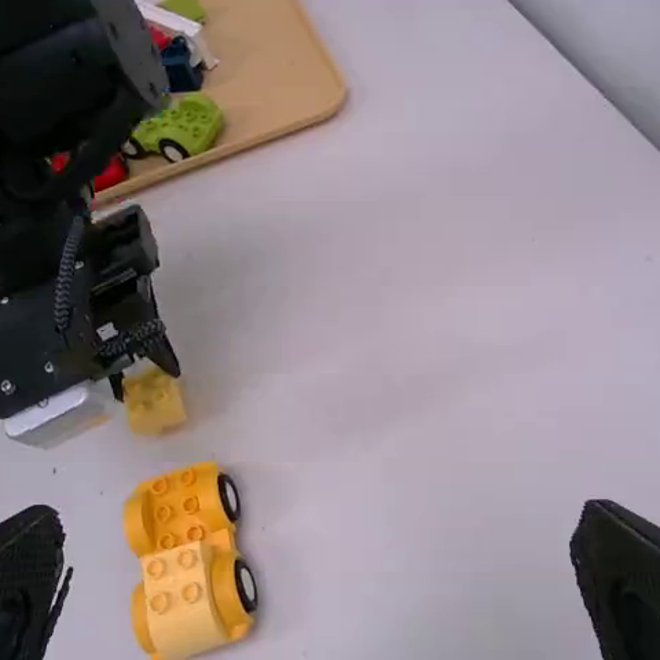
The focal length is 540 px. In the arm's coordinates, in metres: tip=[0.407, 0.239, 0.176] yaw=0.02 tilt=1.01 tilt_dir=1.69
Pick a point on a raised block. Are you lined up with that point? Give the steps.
Raised block: at (183, 600)
Spot straight below the gripper: (394, 617)
Error right in the picture ≈ -0.098 m
Error up in the picture ≈ 0.007 m
Picture right, in the arm's axes = (cos(yaw), sin(yaw)) = (cos(0.02), sin(0.02)) = (1.000, 0.020)
Picture up, in the arm's axes = (-sin(yaw), cos(yaw)) = (-0.020, 1.000)
Move = error right · picture right + error up · picture up = -0.098 · (1.000, 0.020) + 0.007 · (-0.020, 1.000) = (-0.098, 0.005) m
Goal = tip + move = (0.407, 0.239) + (-0.098, 0.005) = (0.309, 0.244) m
Distance to move = √((-0.098)² + 0.005²) = 0.098 m
Lined up (within 0.02 m)? 0.098 ≥ 0.02, so no
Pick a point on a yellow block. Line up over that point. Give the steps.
Yellow block: at (154, 400)
Spot straight below the gripper: (394, 617)
Error right in the picture ≈ -0.137 m
Error up in the picture ≈ 0.121 m
Picture right, in the arm's axes = (cos(yaw), sin(yaw)) = (cos(0.02), sin(0.02)) = (1.000, 0.020)
Picture up, in the arm's axes = (-sin(yaw), cos(yaw)) = (-0.020, 1.000)
Move = error right · picture right + error up · picture up = -0.137 · (1.000, 0.020) + 0.121 · (-0.020, 1.000) = (-0.139, 0.118) m
Goal = tip + move = (0.407, 0.239) + (-0.139, 0.118) = (0.268, 0.357) m
Distance to move = √((-0.139)² + 0.118²) = 0.182 m
Lined up before moving (within 0.02 m)? 0.182 ≥ 0.02, so no
